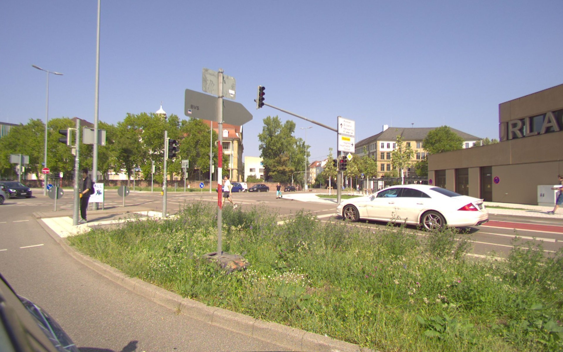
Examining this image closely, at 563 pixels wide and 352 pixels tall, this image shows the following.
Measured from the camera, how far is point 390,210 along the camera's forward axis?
966cm

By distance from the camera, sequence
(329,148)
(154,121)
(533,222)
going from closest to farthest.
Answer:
(533,222) → (329,148) → (154,121)

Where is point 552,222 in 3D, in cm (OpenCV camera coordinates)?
(1051, 175, 1117)

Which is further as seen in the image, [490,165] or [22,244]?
[490,165]

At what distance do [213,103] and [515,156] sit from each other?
2510cm

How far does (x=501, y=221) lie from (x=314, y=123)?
11.4 meters

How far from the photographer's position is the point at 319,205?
19307 mm

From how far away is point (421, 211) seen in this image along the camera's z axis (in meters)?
8.94

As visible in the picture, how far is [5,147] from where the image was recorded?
75.2m

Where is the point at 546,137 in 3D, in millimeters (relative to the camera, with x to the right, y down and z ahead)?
(17530, -2373, 19045)

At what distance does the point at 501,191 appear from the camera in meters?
22.5

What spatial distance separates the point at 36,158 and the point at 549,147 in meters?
93.9

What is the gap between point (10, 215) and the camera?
520 inches

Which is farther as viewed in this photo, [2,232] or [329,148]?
[329,148]

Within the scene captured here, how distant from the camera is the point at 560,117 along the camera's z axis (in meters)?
18.5

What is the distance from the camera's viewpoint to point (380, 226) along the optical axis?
9729mm

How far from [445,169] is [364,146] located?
8232 mm

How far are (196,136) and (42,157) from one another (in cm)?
3815

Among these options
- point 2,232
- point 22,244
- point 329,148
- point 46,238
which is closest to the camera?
point 22,244

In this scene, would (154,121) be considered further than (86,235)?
Yes

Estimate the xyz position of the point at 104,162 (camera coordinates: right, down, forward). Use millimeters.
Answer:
(-41901, -2976, 70862)

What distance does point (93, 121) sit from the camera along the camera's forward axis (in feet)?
45.5

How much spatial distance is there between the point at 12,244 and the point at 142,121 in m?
69.0
